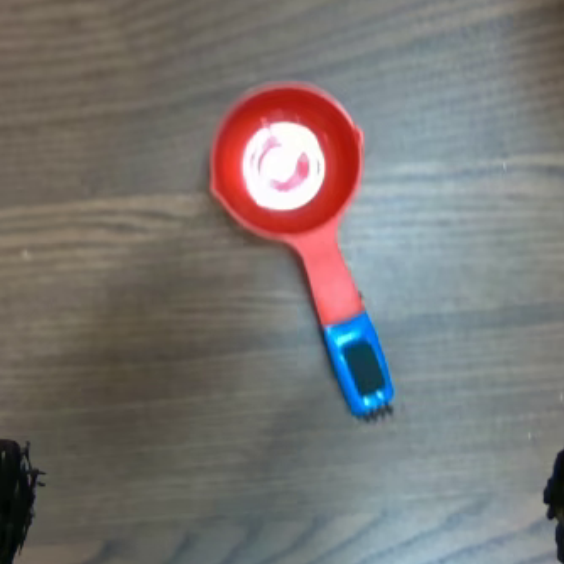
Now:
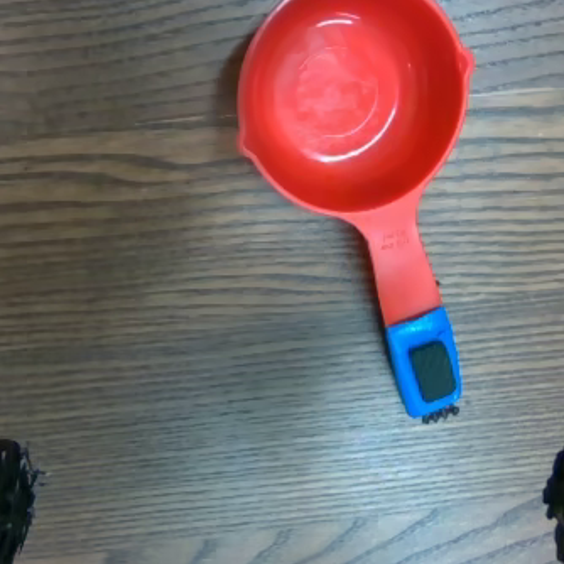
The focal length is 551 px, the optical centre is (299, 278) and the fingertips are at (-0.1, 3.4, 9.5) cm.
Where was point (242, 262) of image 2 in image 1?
[219, 288]
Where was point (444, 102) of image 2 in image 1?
[348, 158]
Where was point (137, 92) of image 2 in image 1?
[151, 170]
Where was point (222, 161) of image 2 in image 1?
[206, 214]
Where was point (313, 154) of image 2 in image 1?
[263, 198]
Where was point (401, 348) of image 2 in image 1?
[336, 348]
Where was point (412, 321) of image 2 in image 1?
[343, 325]
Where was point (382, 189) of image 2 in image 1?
[312, 220]
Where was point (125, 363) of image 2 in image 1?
[130, 367]
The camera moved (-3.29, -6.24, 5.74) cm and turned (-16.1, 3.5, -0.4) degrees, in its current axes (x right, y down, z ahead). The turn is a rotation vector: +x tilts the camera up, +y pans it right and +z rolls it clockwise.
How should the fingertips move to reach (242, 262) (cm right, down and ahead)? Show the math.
Match in image 1: (219, 288)
Lens distortion: small
Corrected for the turn = (219, 288) rotated by (16.1, -3.5, 0.4) degrees = (181, 128)
Disparity in y = 128 - 262 = -134 px
Pixels from centre = 128 - 278 = -150 px
Depth = (focal length * move down - pixels from centre * move ahead) / disparity = (551 * (-6.24) - (-150) * 5.74) / (-134) = (-3438.24 - (-861)) / (-134) = -2577.24 / (-134) = 19.2 cm
Right of the camera = (x - centre x) * depth / focal length = (242 - 299) * 19.2 / 551 = -2.0 cm
Down from the camera = (y - centre y) * depth / focal length = (262 - 278) * 19.2 / 551 = -0.6 cm
From the fingertips = (right, down, depth) - fingertips = (-2.0, -0.6, 19.2) - (-0.1, 3.4, 9.5) = (-1.9, -4.0, 9.7) cm
Between the fingers? no
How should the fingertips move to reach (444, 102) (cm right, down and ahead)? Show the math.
Match in image 1: (348, 158)
Lens distortion: small
Corrected for the turn = (348, 158) rotated by (16.1, -3.5, 0.4) degrees = (319, -19)
Disparity in x = 319 - 444 = -125 px
Pixels from centre = 319 - 299 = 20 px
Depth = (focal length * move right - pixels from centre * move ahead) / disparity = (551 * (-3.29) - 20 * 5.74) / (-125) = (-1812.79 - 114.8) / (-125) = -1927.59 / (-125) = 15.4 cm
Right of the camera = (x - centre x) * depth / focal length = (444 - 299) * 15.4 / 551 = 4.1 cm
Down from the camera = (y - centre y) * depth / focal length = (102 - 278) * 15.4 / 551 = -4.9 cm
From the fingertips = (right, down, depth) - fingertips = (4.1, -4.9, 15.4) - (-0.1, 3.4, 9.5) = (4.2, -8.3, 5.9) cm
Between the fingers? no
